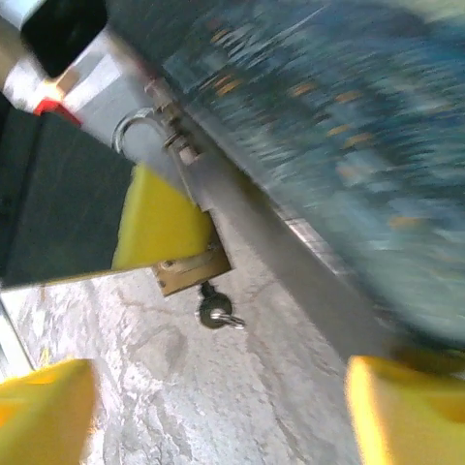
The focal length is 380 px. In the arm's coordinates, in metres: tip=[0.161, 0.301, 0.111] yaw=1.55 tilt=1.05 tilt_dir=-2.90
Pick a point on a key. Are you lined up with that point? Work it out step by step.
Key: at (214, 312)
Going straight down, the gripper lands at: (312, 413)
Gap right in the picture: about -0.023 m
Gap up in the picture: about 0.034 m
Picture right, in the arm's axes = (cos(yaw), sin(yaw)) = (cos(1.55), sin(1.55)) = (0.021, 1.000)
Picture up, in the arm's axes = (-sin(yaw), cos(yaw)) = (-1.000, 0.021)
Move = gap right * picture right + gap up * picture up = -0.023 * (0.021, 1.000) + 0.034 * (-1.000, 0.021) = (-0.034, -0.022) m
Goal = tip + move = (0.161, 0.301) + (-0.034, -0.022) = (0.127, 0.279) m
Distance to move = sqrt((-0.034)^2 + (-0.022)^2) = 0.040 m
Lined up (within 0.02 m)? 0.040 >= 0.02, so no
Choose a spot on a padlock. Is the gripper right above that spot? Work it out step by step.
Padlock: at (191, 274)
Going straight down, the gripper lands at: (312, 413)
Gap right in the picture: about -0.025 m
Gap up in the picture: about 0.043 m
Picture right, in the arm's axes = (cos(yaw), sin(yaw)) = (cos(1.55), sin(1.55)) = (0.021, 1.000)
Picture up, in the arm's axes = (-sin(yaw), cos(yaw)) = (-1.000, 0.021)
Move = gap right * picture right + gap up * picture up = -0.025 * (0.021, 1.000) + 0.043 * (-1.000, 0.021) = (-0.044, -0.024) m
Goal = tip + move = (0.161, 0.301) + (-0.044, -0.024) = (0.117, 0.277) m
Distance to move = sqrt((-0.044)^2 + (-0.024)^2) = 0.050 m
Lined up (within 0.02 m)? 0.050 >= 0.02, so no
